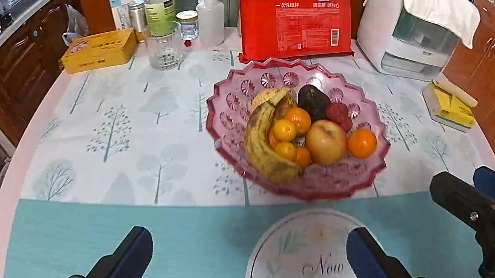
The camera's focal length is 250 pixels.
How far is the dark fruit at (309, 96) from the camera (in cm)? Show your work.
True size ~ 5.6 cm
Edge pixels: (301, 87), (325, 115)
Size in the image = sqrt((325 - 301)**2 + (115 - 87)**2) = 37 px
Depth = focal length * true size / size in the image = 250 * 5.6 / 37 = 37.8 cm
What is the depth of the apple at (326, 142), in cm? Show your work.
True size ~ 6.5 cm
Edge pixels: (315, 121), (336, 161)
Size in the image = sqrt((336 - 315)**2 + (161 - 121)**2) = 45 px
Depth = focal length * true size / size in the image = 250 * 6.5 / 45 = 36.1 cm
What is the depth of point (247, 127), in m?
0.344
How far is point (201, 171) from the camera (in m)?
0.368
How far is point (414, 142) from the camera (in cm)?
43.3
